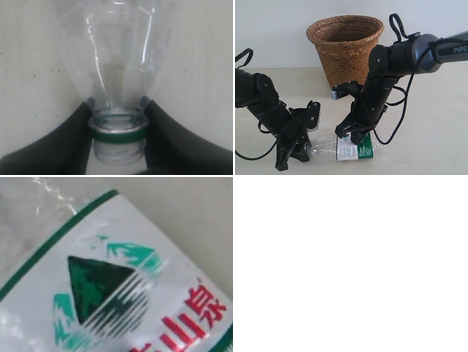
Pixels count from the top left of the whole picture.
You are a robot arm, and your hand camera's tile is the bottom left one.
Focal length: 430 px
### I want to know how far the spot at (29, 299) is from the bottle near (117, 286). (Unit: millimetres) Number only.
28

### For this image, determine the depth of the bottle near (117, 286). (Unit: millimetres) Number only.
127

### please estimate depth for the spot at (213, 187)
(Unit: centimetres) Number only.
15

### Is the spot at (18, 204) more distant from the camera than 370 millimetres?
No

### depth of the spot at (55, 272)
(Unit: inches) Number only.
5

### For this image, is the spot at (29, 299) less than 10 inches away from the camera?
Yes

